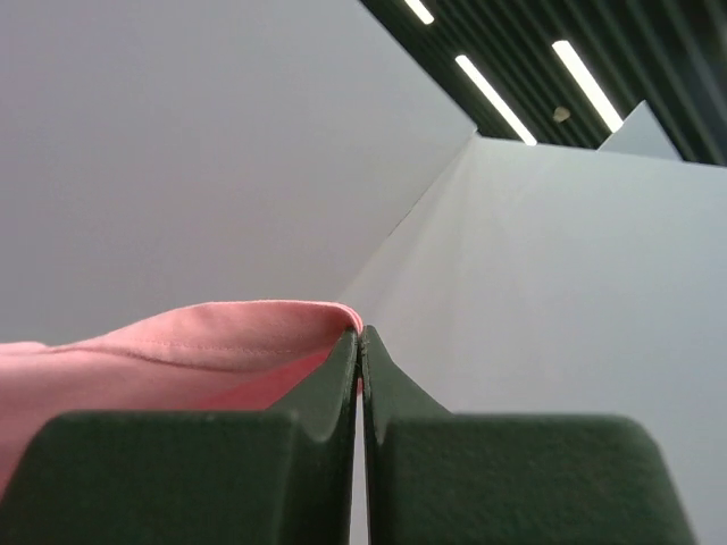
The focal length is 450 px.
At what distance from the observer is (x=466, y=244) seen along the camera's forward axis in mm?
689

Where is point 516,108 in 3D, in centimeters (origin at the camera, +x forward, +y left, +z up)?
(207.7, -71.3, 79.2)

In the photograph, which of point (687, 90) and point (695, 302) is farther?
point (687, 90)

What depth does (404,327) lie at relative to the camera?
65.9cm

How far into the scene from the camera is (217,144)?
71.0 cm

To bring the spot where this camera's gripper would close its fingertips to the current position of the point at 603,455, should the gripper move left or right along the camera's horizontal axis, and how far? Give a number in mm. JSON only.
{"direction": "right", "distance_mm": 19}

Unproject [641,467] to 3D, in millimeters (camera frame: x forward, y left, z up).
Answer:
(31, -20, -13)

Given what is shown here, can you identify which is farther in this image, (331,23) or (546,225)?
(331,23)

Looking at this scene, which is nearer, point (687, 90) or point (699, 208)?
point (699, 208)

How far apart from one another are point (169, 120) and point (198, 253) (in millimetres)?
212

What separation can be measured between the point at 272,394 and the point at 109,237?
2.239ft

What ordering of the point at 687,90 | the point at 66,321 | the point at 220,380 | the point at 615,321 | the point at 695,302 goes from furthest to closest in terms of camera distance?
the point at 687,90 → the point at 66,321 → the point at 615,321 → the point at 695,302 → the point at 220,380

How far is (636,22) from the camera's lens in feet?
5.689

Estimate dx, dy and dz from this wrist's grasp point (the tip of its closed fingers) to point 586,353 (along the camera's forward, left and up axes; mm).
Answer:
(289, -221, -56)

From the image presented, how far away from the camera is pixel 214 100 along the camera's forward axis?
0.692 m

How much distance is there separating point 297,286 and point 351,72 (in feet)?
1.265

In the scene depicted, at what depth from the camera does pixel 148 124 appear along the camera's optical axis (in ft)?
2.196

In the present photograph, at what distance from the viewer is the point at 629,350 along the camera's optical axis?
0.411 meters

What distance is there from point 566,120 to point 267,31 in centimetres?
179.8

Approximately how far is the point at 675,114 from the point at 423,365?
1.972 meters

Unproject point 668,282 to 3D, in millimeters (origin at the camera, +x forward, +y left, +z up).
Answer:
(427, -295, -4)

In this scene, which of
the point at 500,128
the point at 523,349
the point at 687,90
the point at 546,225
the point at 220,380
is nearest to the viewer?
the point at 220,380

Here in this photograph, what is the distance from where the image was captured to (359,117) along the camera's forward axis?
0.778 metres

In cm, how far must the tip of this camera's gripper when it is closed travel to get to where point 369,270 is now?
69.3

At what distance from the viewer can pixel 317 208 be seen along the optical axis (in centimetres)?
79.4

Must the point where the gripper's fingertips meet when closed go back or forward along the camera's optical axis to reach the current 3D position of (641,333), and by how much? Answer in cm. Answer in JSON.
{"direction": "forward", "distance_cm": 26.4}

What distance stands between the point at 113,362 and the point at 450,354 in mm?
478
